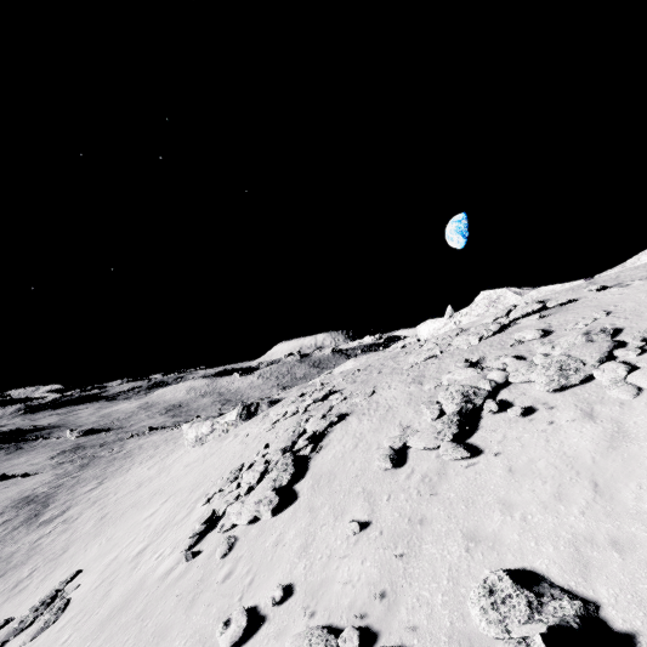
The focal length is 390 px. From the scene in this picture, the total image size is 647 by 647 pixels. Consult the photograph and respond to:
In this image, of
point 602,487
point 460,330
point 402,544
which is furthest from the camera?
point 460,330

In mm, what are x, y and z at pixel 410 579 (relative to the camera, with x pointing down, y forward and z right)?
(5759, 8841, 1941)

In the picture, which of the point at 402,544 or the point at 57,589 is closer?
the point at 402,544

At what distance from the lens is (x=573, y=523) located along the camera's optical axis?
826 cm

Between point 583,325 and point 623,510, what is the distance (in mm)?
8975

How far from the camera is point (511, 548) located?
331 inches

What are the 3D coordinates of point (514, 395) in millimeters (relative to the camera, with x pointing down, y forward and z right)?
(2474, 13456, 6474)

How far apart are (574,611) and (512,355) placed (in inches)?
426

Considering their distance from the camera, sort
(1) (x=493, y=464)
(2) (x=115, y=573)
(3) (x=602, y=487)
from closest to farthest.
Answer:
1. (3) (x=602, y=487)
2. (1) (x=493, y=464)
3. (2) (x=115, y=573)

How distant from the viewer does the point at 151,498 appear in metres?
26.2

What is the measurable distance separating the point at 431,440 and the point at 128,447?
63679 mm

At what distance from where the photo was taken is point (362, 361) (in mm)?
38449

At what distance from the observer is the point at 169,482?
27947 millimetres

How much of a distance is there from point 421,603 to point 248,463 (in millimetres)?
14341

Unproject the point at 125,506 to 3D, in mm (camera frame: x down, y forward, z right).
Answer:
(13164, 27598, -14184)

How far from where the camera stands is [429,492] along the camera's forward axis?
36.2 feet

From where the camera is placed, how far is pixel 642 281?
1708 cm

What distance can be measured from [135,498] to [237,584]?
2143 cm

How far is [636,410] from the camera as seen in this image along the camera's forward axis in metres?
10.1

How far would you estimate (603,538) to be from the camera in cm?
772

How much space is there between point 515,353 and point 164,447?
4614 centimetres

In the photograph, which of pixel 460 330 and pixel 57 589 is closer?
pixel 57 589

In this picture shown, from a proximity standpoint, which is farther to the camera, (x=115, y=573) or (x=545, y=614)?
(x=115, y=573)
